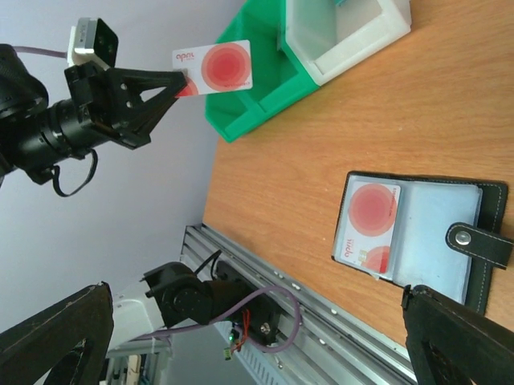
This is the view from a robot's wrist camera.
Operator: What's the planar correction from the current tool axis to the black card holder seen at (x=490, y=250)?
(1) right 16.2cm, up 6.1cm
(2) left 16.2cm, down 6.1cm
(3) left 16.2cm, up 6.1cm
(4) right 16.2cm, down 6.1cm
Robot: 4
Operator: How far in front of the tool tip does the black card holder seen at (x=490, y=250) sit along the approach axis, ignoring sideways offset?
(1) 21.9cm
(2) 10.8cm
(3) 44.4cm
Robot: 2
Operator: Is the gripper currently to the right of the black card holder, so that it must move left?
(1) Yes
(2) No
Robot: 2
